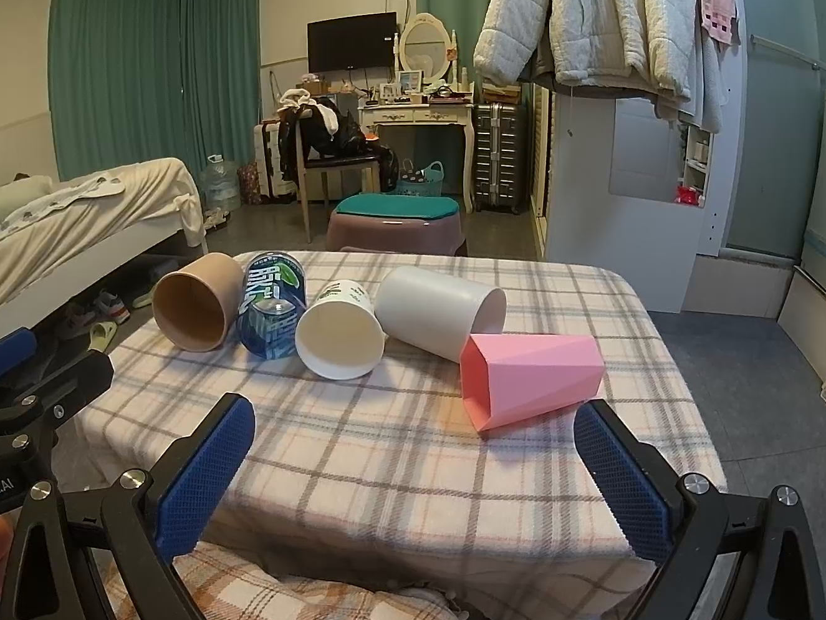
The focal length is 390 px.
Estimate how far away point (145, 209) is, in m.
1.336
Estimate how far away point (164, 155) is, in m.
2.883
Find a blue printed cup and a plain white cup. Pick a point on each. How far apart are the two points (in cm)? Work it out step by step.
Blue printed cup: pixel (272, 305), depth: about 31.2 cm
Plain white cup: pixel (439, 310), depth: about 30.2 cm
Gap across the image: about 14.1 cm
Depth gap = 31.2 - 30.2 = 1.0 cm
Distance = sqrt(gap across the image^2 + depth gap^2) = sqrt(14.1^2 + 1.0^2) = 14.1 cm
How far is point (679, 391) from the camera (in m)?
0.265
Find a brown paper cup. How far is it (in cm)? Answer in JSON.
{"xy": [196, 302], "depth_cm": 39.5}
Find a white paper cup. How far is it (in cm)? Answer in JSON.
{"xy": [340, 330], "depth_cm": 29.9}
